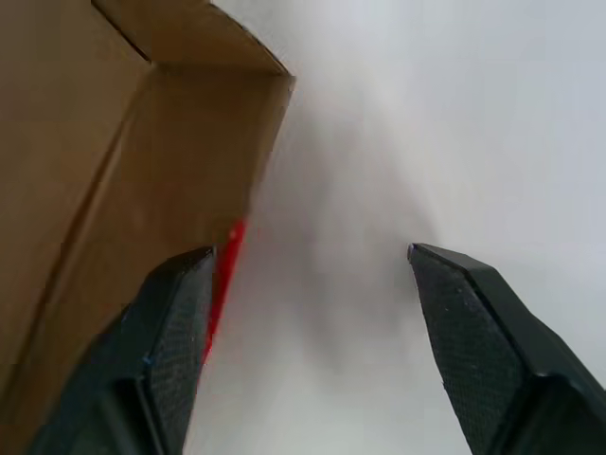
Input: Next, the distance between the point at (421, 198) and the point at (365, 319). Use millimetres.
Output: 40 mm
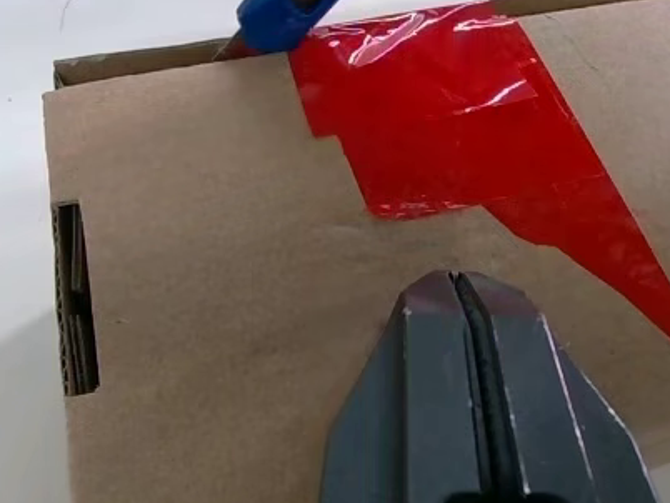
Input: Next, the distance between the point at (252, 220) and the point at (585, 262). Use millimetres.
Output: 56 mm
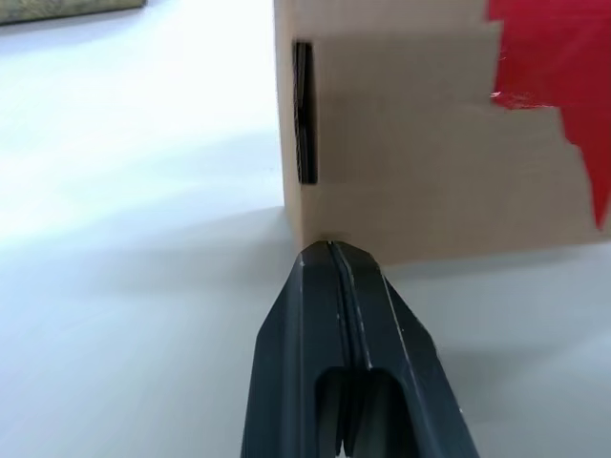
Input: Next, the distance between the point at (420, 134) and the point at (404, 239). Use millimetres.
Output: 27 mm
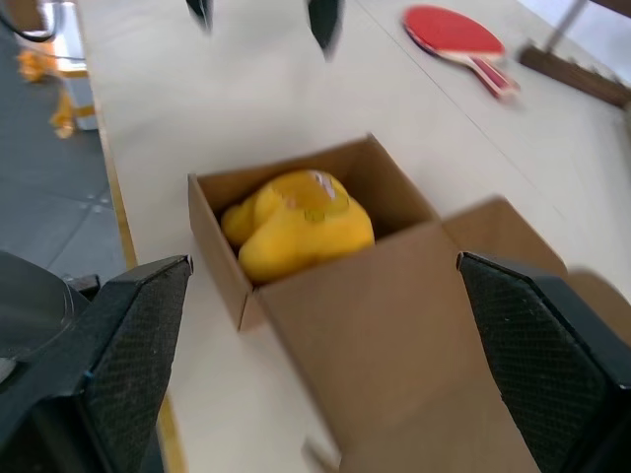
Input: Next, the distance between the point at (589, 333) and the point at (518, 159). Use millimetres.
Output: 433 mm
